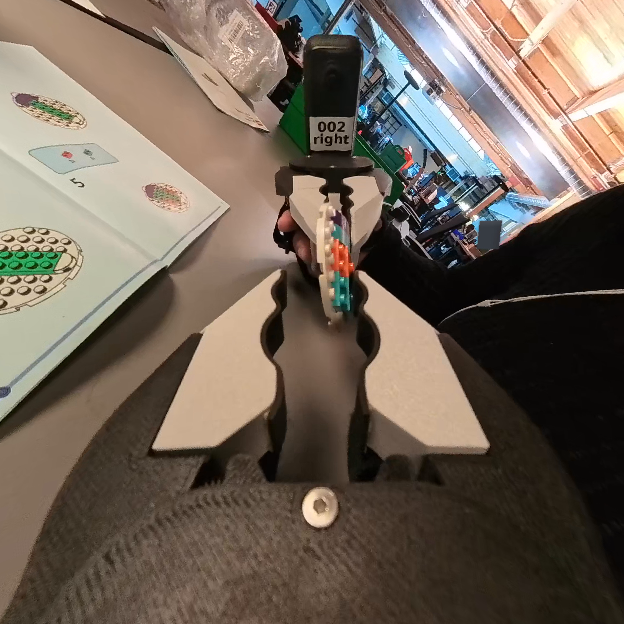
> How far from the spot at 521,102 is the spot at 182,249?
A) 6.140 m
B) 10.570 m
A) 6.140 m
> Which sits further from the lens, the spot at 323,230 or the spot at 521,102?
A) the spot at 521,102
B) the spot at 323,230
A) the spot at 521,102
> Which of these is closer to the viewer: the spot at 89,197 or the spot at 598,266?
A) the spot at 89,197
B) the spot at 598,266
A) the spot at 89,197
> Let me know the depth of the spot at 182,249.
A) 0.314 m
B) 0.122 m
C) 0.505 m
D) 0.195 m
D) 0.195 m
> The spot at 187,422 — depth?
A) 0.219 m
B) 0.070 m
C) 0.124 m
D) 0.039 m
B) 0.070 m
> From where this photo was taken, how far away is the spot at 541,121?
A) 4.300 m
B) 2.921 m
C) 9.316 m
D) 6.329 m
A) 4.300 m
